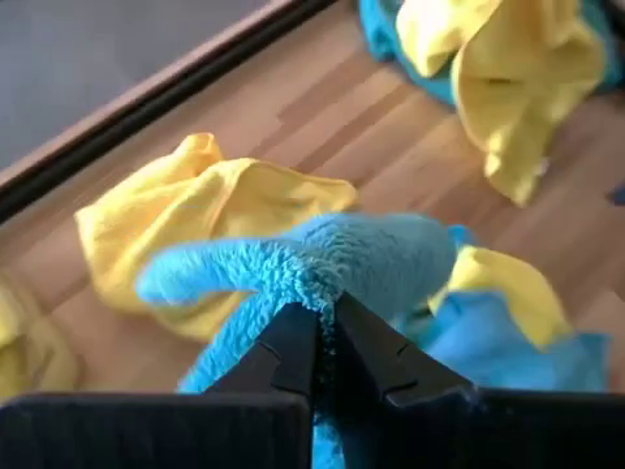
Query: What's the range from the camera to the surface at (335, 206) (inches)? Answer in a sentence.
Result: Looking through the camera, the surface at (335, 206) is about 15.5 inches away.
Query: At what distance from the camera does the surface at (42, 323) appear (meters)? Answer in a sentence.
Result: The camera sees the surface at (42, 323) at a depth of 0.321 meters.
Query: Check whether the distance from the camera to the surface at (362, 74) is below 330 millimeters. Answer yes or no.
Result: No.
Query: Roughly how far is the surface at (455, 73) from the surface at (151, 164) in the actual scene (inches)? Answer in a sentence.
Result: The straight-line distance between the surface at (455, 73) and the surface at (151, 164) is 11.7 inches.
